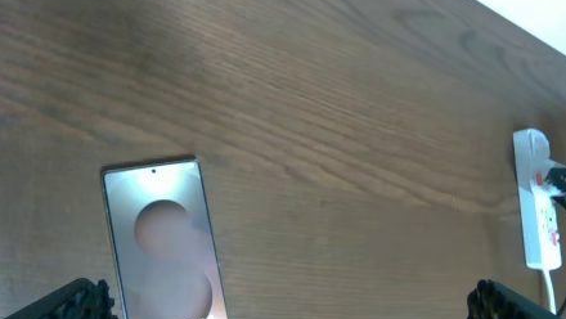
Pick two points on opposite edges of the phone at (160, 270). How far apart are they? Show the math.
Actual span ≈ 7.7 cm
Opposite edges: (118, 279), (217, 260)
Span in the image = √((217 - 118)² + (279 - 260)²) = 101 px
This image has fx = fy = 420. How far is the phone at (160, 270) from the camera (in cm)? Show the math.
Depth = focal length · actual span / span in the image = 420 · 7.7 / 101 = 32.0 cm
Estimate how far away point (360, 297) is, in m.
0.425
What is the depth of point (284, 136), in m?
0.413
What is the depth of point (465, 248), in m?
0.530
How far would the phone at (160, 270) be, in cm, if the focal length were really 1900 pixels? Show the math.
Depth = focal length · actual span / span in the image = 1900 · 7.7 / 101 = 144.9 cm
